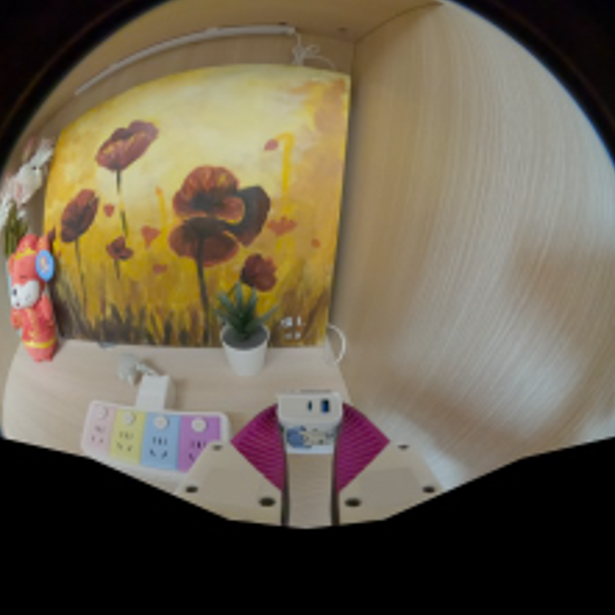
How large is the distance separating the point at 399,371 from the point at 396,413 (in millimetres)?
39

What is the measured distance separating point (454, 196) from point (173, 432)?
0.300m

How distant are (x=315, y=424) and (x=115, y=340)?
351mm

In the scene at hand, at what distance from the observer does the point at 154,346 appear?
30.9 centimetres

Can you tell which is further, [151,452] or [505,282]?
[151,452]

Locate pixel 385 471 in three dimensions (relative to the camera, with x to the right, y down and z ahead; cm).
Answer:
(3.1, 6.6, 7.7)

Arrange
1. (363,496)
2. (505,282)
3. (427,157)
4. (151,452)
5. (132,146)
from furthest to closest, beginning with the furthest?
(132,146)
(151,452)
(427,157)
(505,282)
(363,496)

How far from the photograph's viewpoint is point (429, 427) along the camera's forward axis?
14.3cm

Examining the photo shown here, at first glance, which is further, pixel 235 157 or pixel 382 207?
pixel 235 157

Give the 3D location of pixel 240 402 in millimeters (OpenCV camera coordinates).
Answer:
(-80, 114, 270)

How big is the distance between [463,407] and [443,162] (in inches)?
6.13

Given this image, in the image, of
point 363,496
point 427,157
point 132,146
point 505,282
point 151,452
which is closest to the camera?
point 363,496

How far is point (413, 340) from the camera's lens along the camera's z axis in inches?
6.81

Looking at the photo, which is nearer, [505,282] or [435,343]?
[505,282]

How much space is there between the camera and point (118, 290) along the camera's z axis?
0.262 metres

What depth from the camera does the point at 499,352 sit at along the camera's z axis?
0.094 meters

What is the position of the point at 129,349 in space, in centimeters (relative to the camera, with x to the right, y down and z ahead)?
(-27.7, 6.5, 29.9)

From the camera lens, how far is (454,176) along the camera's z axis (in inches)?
4.47

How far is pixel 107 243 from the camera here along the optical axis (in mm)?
232

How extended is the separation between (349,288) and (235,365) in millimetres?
173

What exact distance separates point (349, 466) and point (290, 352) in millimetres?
270

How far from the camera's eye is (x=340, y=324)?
1.074ft

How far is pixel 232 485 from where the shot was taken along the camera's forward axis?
68 mm
